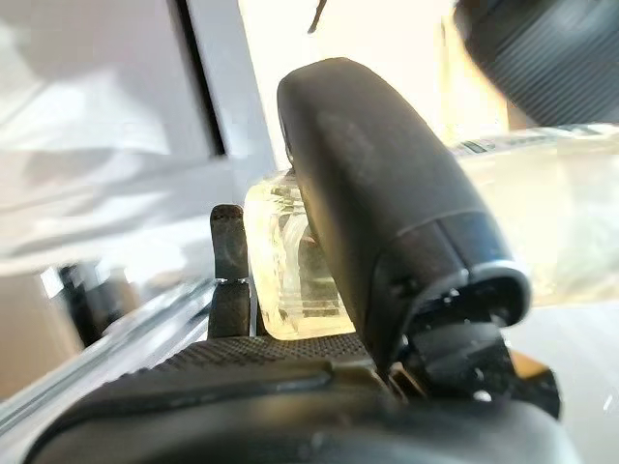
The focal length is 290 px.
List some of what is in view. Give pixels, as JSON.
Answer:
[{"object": "bottle", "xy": [289, 275]}]

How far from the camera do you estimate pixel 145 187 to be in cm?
36.2
